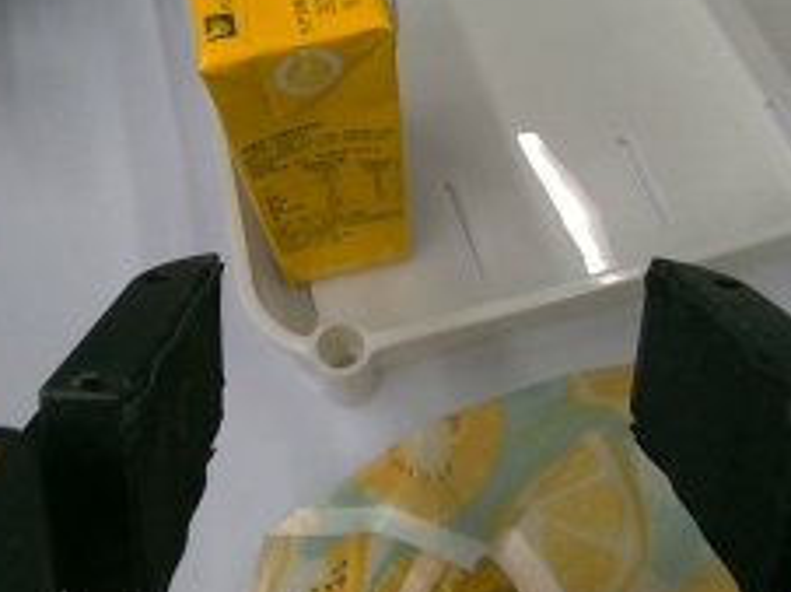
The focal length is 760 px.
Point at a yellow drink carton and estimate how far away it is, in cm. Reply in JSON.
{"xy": [292, 22], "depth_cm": 15.4}
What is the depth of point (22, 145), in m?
0.28
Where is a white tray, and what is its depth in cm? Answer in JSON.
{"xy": [663, 106], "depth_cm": 26.2}
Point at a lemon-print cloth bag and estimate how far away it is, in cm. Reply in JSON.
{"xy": [502, 551], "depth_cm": 14.5}
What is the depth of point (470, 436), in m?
0.19
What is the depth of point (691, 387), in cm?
8.6
